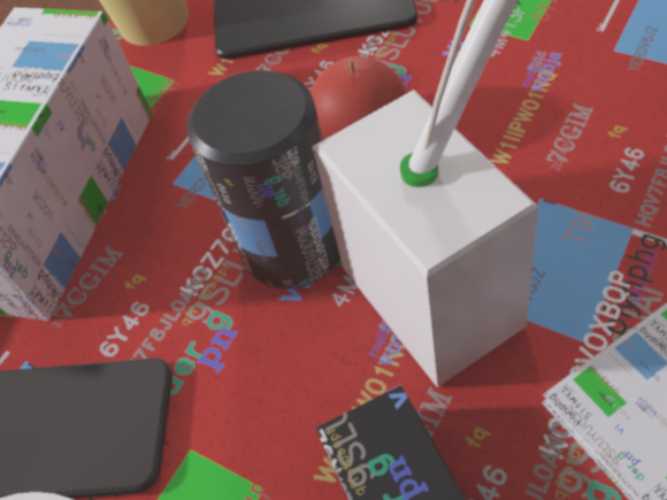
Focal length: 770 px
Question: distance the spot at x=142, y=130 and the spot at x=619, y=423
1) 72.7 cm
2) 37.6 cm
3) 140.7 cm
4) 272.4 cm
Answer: 2) 37.6 cm

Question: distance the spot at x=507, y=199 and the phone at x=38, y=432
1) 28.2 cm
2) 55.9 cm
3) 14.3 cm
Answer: 1) 28.2 cm

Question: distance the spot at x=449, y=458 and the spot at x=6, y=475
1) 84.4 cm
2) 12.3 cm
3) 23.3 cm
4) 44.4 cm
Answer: 3) 23.3 cm

